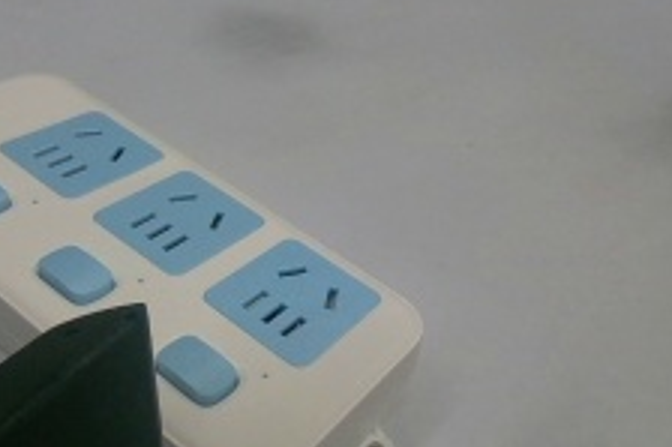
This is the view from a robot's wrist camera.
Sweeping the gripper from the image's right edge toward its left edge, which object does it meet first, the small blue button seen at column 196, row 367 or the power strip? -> the small blue button
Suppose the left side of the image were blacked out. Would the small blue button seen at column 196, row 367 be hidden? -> yes
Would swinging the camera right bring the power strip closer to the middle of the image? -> no
